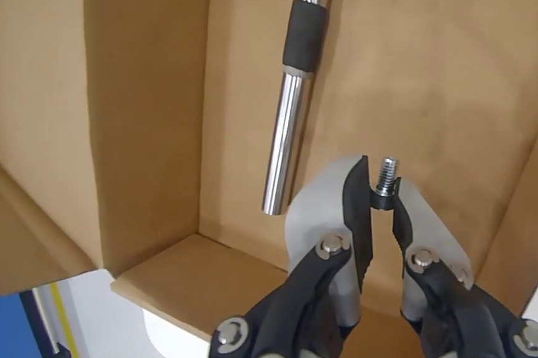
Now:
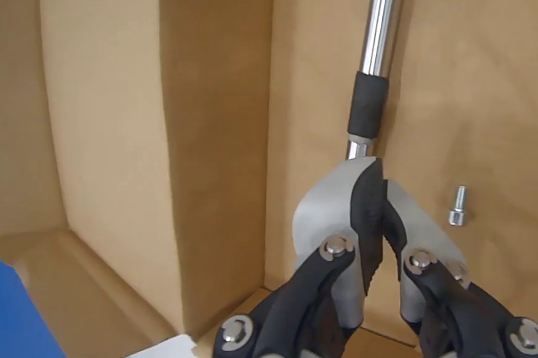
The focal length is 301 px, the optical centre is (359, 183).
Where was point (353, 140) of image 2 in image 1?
[288, 72]
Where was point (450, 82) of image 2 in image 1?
[389, 18]
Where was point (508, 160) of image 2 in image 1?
[440, 103]
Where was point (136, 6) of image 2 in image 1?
out of view
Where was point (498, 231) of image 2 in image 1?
[428, 176]
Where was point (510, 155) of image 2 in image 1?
[442, 98]
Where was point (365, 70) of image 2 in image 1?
out of view
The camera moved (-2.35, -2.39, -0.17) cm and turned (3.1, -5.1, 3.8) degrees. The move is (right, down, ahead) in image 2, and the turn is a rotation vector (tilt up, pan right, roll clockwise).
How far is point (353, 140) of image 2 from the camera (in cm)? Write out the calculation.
Same point in image 1: (288, 72)
Lens distortion: small
Corrected for the turn = (288, 72) rotated by (-3.1, 5.1, -3.8) degrees = (310, 96)
Shift in y = 96 − 140 = -44 px
Pixels from centre = 96 − 183 = -87 px
Depth = (focal length × move down − pixels from centre × move ahead) ÷ shift = (301 × (-2.39) − (-87) × (-0.17)) ÷ (-44) = (-719.39 − 14.79) ÷ (-44) = -734.18 ÷ (-44) = 16.7 cm
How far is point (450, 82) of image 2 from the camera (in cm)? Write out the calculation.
Same point in image 1: (389, 18)
Lens distortion: small
Corrected for the turn = (389, 18) rotated by (-3.1, 5.1, -3.8) degrees = (405, 34)
Shift in y = 34 − 82 = -48 px
Pixels from centre = 34 − 183 = -149 px
Depth = (focal length × move down − pixels from centre × move ahead) ÷ shift = (301 × (-2.39) − (-149) × (-0.17)) ÷ (-48) = (-719.39 − 25.33) ÷ (-48) = -744.72 ÷ (-48) = 15.5 cm
